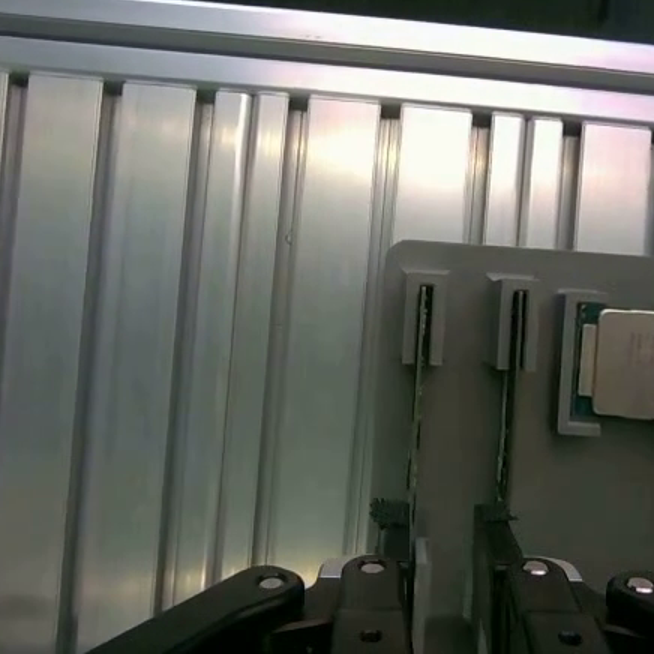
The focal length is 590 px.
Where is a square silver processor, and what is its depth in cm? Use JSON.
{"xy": [639, 377], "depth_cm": 23.6}
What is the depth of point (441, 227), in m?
0.254
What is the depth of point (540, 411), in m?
0.246
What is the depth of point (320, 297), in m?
0.253
